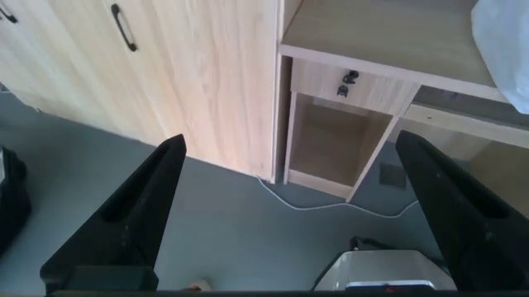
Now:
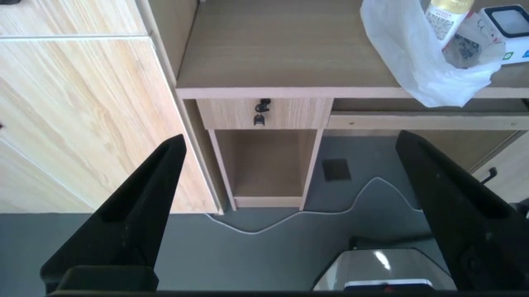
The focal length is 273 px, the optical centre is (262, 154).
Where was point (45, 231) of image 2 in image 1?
[127, 153]
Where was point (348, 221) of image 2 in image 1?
[392, 226]
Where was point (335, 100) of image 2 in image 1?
[421, 87]
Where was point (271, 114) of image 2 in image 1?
[355, 88]
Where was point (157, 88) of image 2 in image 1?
[266, 40]
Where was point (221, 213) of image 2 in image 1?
[272, 182]
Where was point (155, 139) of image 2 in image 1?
[246, 90]
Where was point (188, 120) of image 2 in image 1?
[278, 77]
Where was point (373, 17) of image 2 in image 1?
[484, 18]
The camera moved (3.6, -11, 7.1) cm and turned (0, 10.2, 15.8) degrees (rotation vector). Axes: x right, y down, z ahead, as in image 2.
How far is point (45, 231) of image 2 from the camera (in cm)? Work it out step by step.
Match in image 1: (127, 153)
Lens distortion: small
Corrected for the turn = (127, 153) rotated by (0, -10.2, -15.8) degrees = (66, 201)
Disparity in y = 201 − 231 = -30 px
Pixels from centre = 201 − 154 = 47 px
Depth = (focal length × move down − pixels from centre × move ahead) / disparity = (273 × (-11) − 47 × 7.1) / (-30) = (-3003 − 333.7) / (-30) = -3336.7 / (-30) = 111.2 cm
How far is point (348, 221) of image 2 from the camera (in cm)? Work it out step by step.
Match in image 1: (392, 226)
Lens distortion: small
Corrected for the turn = (392, 226) rotated by (0, -10.2, -15.8) degrees = (350, 192)
Disparity in y = 192 − 221 = -29 px
Pixels from centre = 192 − 154 = 38 px
Depth = (focal length × move down − pixels from centre × move ahead) / disparity = (273 × (-11) − 38 × 7.1) / (-29) = (-3003 − 269.8) / (-29) = -3272.8 / (-29) = 112.9 cm
